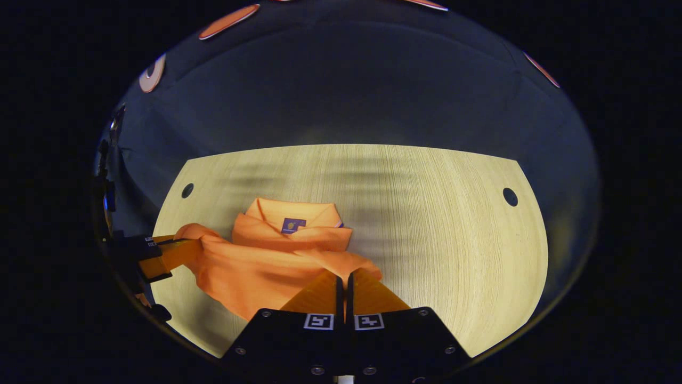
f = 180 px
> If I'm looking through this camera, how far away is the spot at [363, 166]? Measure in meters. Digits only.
0.343
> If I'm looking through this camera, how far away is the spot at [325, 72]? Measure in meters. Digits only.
0.189
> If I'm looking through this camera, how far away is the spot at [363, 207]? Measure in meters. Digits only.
0.288
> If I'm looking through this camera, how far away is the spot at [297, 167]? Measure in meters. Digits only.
0.357
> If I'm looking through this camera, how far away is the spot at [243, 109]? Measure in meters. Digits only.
0.262
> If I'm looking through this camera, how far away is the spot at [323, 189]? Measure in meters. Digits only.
0.317
